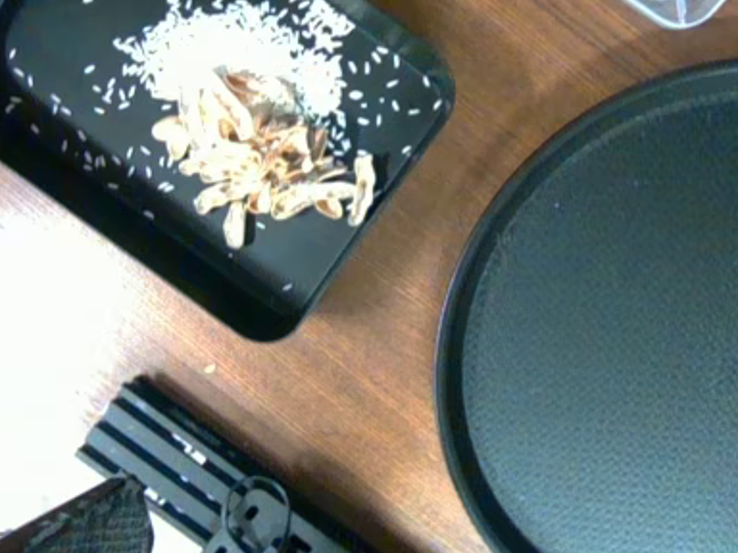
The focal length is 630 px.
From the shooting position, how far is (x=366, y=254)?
0.384 m

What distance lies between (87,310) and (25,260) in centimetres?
4.9

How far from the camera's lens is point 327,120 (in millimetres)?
374

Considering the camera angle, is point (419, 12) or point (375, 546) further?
point (375, 546)

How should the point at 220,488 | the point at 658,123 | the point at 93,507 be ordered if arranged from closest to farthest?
the point at 93,507 → the point at 658,123 → the point at 220,488

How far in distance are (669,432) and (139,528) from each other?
0.344m

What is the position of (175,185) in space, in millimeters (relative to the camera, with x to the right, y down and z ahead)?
(-115, -55, 399)

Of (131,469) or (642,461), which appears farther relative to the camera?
(131,469)

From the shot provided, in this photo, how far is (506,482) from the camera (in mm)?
382

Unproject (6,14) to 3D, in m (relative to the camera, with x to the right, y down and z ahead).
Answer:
(-0.212, -0.156, 0.405)

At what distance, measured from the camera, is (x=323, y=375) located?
1.314 ft

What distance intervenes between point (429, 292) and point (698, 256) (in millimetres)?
161

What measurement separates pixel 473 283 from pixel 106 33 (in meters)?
0.262

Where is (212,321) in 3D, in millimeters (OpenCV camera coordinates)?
(-96, 29, 410)

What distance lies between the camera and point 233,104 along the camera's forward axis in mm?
367

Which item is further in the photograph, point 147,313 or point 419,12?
point 147,313

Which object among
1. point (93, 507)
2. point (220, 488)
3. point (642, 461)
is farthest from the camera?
point (220, 488)

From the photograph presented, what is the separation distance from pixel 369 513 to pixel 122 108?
29.5 centimetres

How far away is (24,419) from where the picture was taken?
1.460 feet

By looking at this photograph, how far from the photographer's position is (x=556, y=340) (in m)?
0.365

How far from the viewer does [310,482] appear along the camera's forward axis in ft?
1.354

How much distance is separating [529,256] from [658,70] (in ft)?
0.423

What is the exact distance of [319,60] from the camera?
0.370 m
